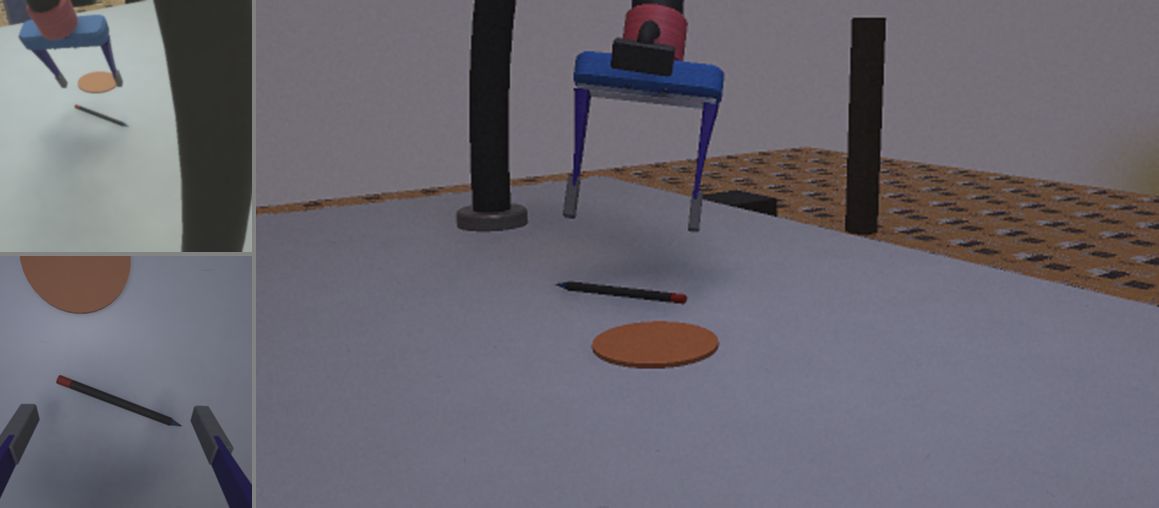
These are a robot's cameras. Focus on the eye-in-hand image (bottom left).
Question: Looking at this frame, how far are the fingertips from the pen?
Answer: 63 millimetres

